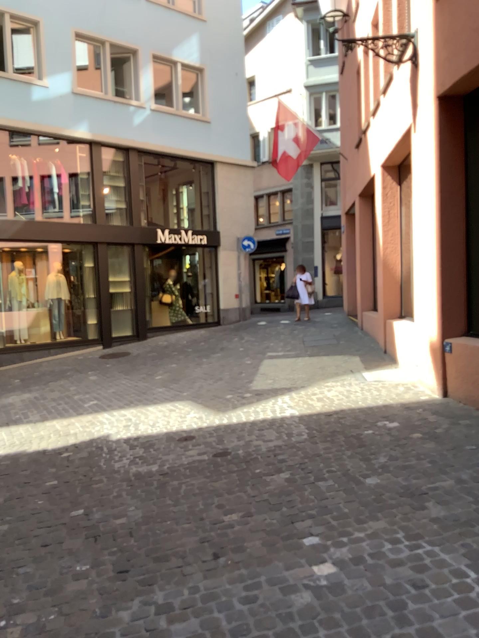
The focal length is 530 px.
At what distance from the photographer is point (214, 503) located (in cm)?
362

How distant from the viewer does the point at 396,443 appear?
4395 mm

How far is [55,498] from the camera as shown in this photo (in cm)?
407

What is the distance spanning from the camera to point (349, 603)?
2340mm

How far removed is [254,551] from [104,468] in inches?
83.9

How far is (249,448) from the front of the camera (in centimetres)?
469

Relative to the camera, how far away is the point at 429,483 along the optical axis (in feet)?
11.6

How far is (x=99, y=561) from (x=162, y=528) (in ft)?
1.48

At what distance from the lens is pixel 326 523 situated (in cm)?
313

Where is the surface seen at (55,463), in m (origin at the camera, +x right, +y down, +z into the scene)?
(-1.73, 1.36, 4.93)

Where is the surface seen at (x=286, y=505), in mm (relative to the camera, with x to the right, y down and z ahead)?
(302, 1228, 3445)

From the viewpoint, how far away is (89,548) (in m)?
3.16

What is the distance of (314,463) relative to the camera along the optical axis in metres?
4.15

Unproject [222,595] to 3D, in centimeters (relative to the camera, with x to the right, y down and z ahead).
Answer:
(-9, 131, 250)

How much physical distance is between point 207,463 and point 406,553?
6.81 ft
